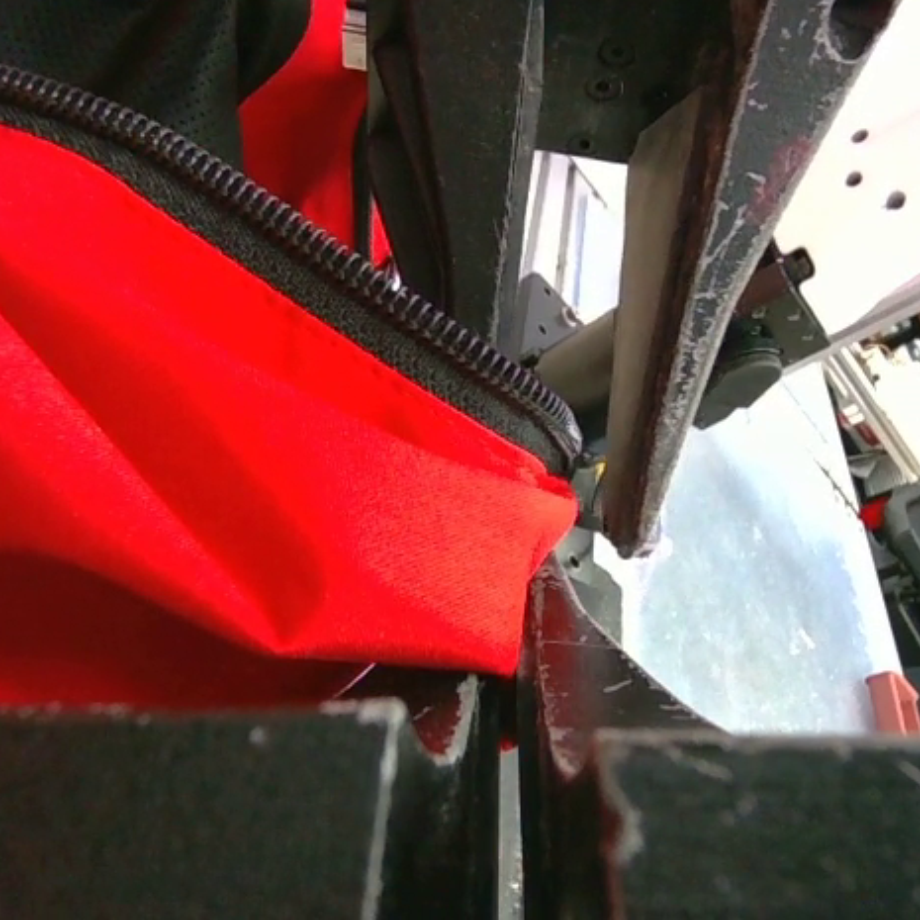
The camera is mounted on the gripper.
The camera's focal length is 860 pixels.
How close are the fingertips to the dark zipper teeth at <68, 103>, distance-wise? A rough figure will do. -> Something like 9 centimetres.
